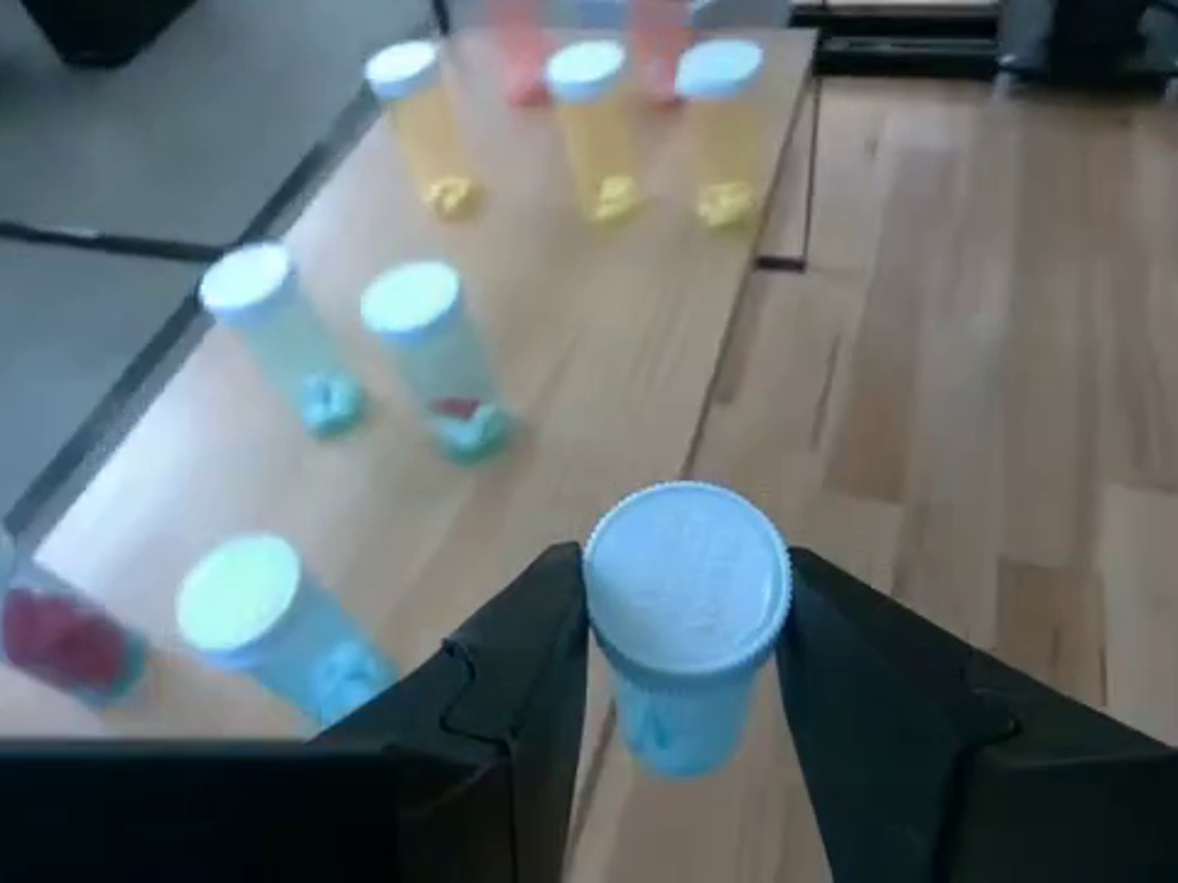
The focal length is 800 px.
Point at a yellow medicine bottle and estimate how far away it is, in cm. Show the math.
Position in the image: (406, 64)
Opposite edges: (398, 140), (455, 122)
Apparent size = √((455 - 398)² + (140 - 122)²) = 60 px
Real size ≈ 2.3 cm
Distance = focal length × real size / apparent size = 800 × 2.3 / 60 = 30.7 cm
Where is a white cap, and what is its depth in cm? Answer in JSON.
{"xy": [683, 553], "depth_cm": 9.8}
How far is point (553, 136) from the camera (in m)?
0.347
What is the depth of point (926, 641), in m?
0.077
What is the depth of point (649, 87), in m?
0.360
